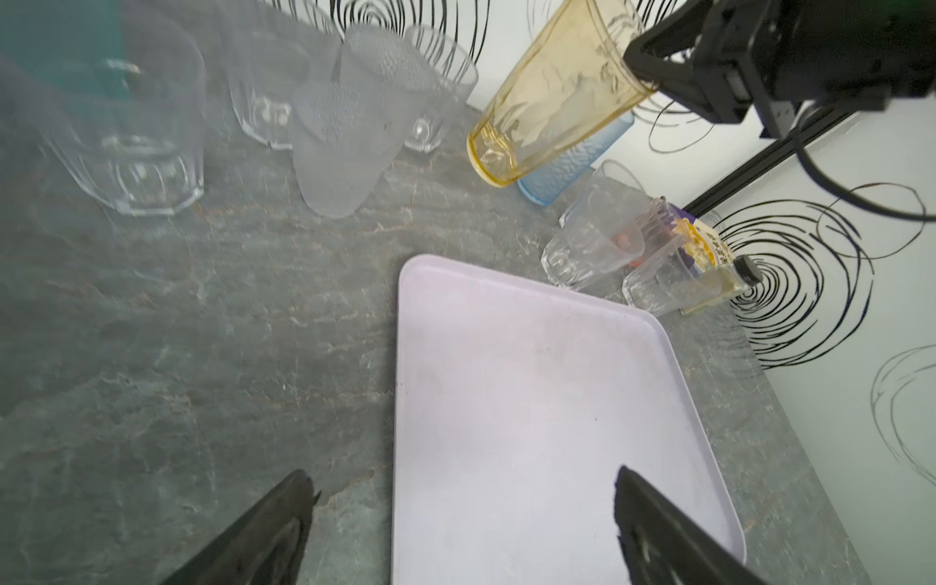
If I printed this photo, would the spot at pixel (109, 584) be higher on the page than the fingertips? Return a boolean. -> False
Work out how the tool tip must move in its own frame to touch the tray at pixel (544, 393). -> 7.9 cm to the right, 13.2 cm down, 18.2 cm forward
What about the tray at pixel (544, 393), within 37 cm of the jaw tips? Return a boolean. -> True
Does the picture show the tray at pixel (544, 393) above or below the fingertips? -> Above
